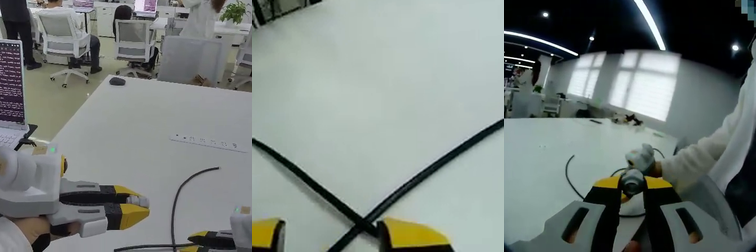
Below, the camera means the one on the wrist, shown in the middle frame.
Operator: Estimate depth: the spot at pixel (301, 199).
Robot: 20.3 centimetres
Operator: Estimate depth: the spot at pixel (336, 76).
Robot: 32.3 centimetres
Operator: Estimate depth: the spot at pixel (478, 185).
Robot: 19.2 centimetres
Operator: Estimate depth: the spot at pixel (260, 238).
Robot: 9.1 centimetres
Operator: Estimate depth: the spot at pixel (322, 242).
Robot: 17.5 centimetres
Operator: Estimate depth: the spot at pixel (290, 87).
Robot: 32.2 centimetres
